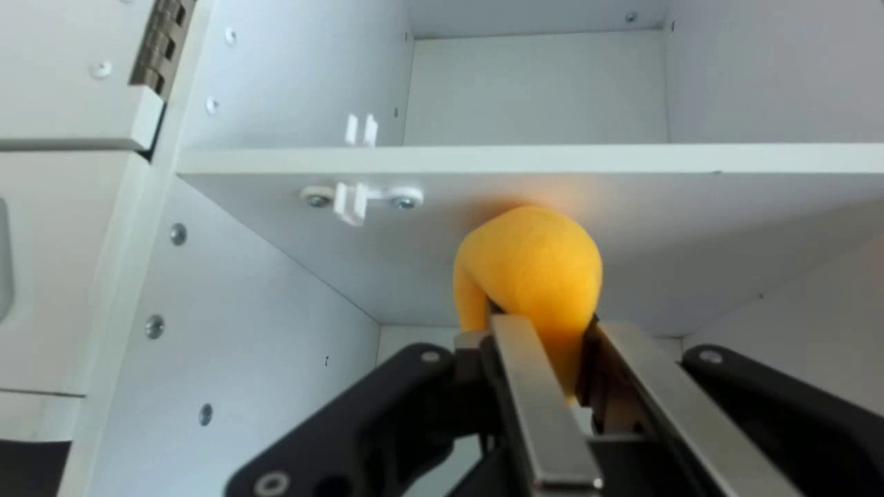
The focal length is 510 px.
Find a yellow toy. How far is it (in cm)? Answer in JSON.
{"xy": [529, 259], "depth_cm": 13.6}
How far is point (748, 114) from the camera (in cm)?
28.2
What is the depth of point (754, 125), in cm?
27.3
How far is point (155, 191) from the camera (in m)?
0.17
